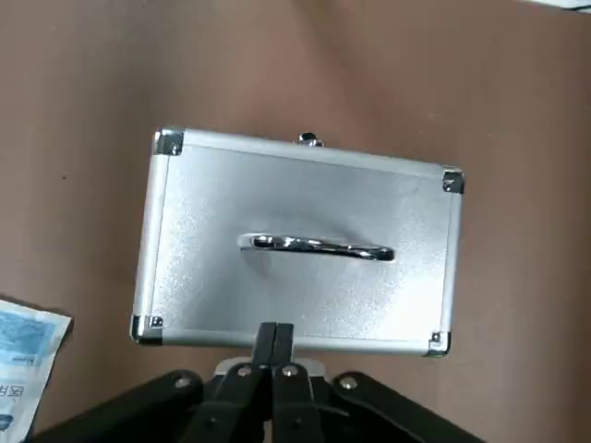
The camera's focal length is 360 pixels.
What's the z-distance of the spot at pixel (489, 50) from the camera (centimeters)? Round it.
47 centimeters
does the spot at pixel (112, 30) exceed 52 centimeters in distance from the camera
no
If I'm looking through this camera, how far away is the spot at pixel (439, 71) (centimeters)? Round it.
46 centimeters
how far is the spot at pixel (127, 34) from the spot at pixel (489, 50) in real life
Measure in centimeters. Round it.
45 centimeters
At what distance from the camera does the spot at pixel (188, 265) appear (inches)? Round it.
10 inches
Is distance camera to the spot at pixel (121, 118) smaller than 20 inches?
yes
